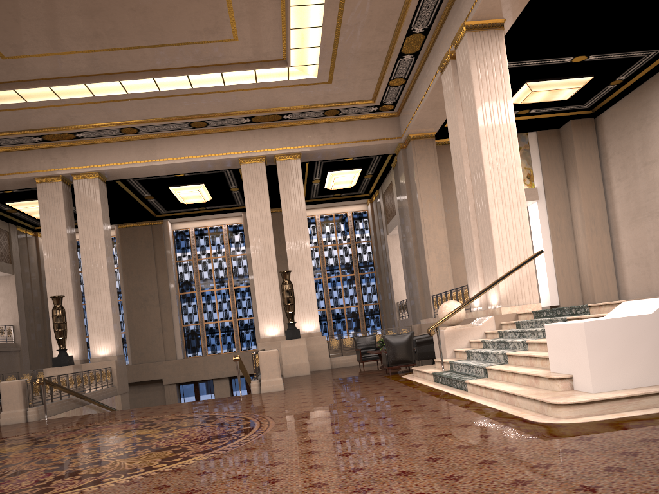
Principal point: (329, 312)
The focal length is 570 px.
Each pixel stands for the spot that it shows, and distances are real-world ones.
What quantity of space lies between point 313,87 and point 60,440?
35.1 ft

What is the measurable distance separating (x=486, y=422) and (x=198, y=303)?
769 inches

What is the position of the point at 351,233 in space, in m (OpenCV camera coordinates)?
(0.91, -3.32, 24.02)

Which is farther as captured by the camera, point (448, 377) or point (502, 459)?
point (448, 377)

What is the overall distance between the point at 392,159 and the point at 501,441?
15.2m

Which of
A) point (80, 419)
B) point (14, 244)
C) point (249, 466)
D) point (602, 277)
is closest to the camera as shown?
point (249, 466)

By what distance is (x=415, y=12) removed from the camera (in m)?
11.4

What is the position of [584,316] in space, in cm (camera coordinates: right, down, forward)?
(325, 5, 724)

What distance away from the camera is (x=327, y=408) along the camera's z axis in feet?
24.8

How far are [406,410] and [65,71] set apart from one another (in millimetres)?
11090

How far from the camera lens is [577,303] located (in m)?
16.9

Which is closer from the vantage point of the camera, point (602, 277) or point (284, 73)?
point (284, 73)

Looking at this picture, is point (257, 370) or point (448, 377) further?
point (257, 370)

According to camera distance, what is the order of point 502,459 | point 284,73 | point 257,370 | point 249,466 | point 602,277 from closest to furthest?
point 502,459 < point 249,466 < point 257,370 < point 284,73 < point 602,277

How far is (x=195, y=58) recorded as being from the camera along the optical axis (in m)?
12.7

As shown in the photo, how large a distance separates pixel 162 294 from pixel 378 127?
11232 mm

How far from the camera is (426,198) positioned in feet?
52.7

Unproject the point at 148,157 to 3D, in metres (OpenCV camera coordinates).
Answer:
(-5.16, -4.39, 16.14)

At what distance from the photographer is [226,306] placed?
23549 millimetres

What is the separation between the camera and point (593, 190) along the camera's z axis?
53.8 feet

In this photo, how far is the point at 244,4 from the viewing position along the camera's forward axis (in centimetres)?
1087

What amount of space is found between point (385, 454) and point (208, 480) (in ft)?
4.45

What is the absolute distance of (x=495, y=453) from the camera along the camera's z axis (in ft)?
13.2
